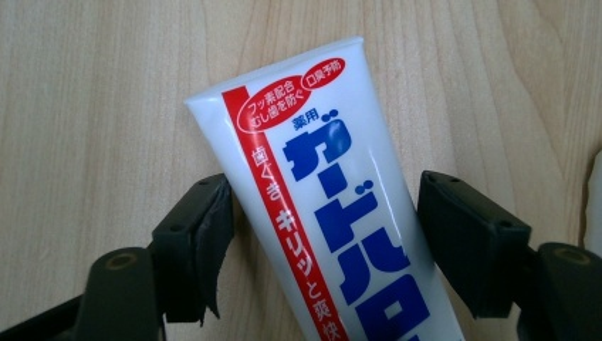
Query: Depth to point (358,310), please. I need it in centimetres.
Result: 8.7 centimetres
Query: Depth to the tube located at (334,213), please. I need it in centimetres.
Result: 8.6 centimetres
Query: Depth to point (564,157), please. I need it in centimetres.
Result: 12.2 centimetres
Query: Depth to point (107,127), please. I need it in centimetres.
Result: 10.3 centimetres
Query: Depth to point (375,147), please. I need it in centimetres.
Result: 8.9 centimetres
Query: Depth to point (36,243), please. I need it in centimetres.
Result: 9.9 centimetres
